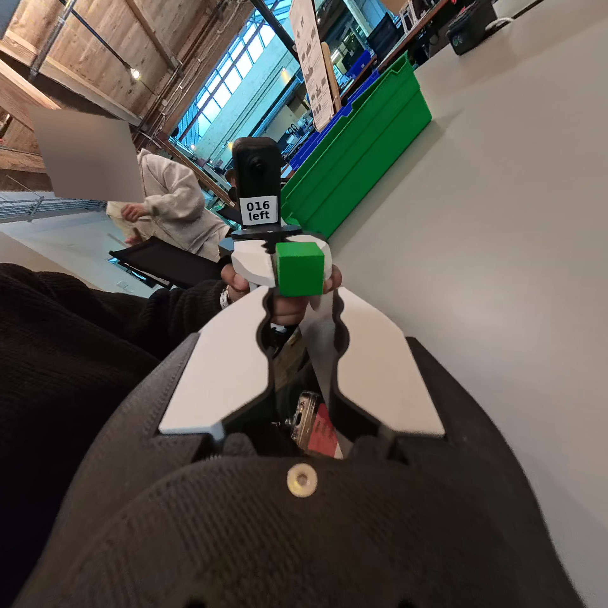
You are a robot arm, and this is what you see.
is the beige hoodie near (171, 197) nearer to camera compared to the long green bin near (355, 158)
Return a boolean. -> False
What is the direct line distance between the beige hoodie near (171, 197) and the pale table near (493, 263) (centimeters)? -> 137.5
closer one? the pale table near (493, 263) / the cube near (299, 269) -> cube
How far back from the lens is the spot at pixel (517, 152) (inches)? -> 8.8
